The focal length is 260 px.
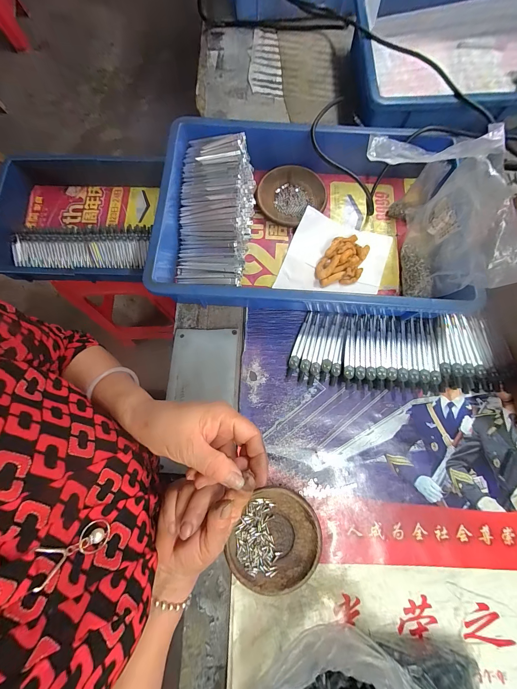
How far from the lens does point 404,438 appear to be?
36.3 cm

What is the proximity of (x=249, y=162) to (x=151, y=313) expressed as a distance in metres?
0.807

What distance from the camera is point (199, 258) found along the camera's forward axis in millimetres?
399

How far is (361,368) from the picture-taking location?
369 mm

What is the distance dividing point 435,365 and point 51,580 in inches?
17.69

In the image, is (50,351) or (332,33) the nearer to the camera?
(50,351)

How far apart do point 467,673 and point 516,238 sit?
1.522 feet

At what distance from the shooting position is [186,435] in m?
0.235

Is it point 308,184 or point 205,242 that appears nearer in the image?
point 205,242

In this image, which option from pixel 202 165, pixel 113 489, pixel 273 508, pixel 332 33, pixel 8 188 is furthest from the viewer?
pixel 8 188

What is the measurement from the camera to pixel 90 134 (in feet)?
4.044

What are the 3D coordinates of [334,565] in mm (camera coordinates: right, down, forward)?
(94, 273, 327)

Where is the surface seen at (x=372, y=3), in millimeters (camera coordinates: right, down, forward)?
(201, -600, 465)

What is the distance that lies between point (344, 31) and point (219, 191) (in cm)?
46.4

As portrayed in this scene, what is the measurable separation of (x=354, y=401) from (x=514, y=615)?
29.5 cm

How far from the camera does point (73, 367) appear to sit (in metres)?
0.318

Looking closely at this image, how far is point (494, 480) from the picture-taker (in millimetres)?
347

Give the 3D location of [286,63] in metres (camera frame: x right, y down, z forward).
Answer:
(0.055, -0.559, 0.525)

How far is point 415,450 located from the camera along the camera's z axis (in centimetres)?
35.9

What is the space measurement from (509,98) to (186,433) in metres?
0.656

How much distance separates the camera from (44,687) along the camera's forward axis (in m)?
0.156

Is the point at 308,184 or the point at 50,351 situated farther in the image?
the point at 308,184

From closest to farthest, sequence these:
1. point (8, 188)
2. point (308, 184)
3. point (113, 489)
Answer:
point (113, 489)
point (308, 184)
point (8, 188)
